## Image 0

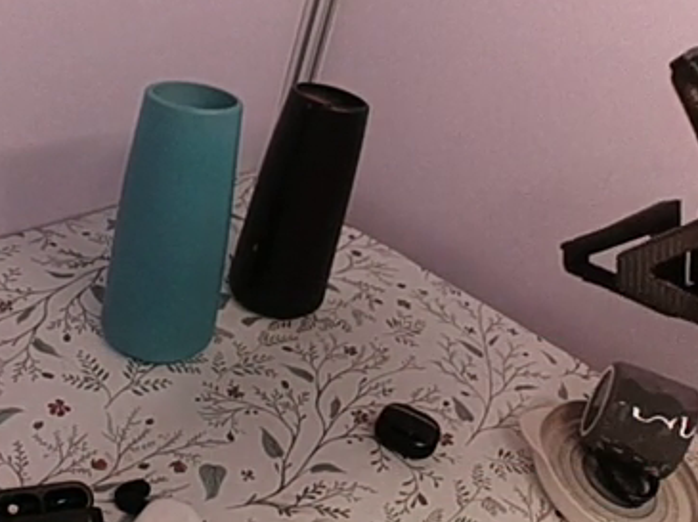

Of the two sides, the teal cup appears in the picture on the left.
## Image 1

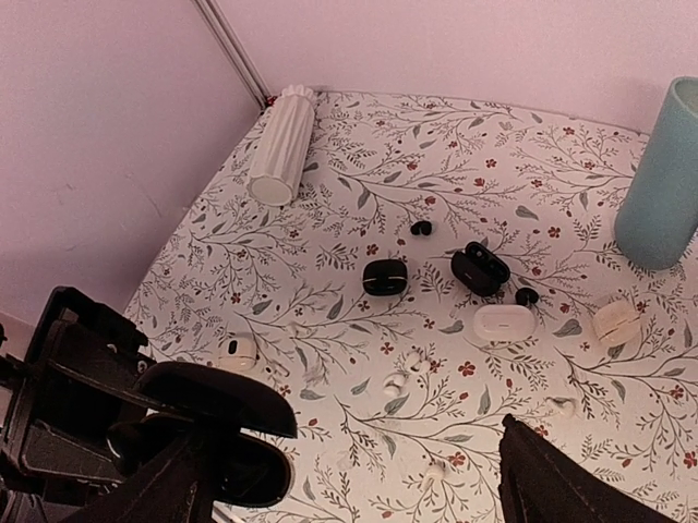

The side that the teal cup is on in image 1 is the right.
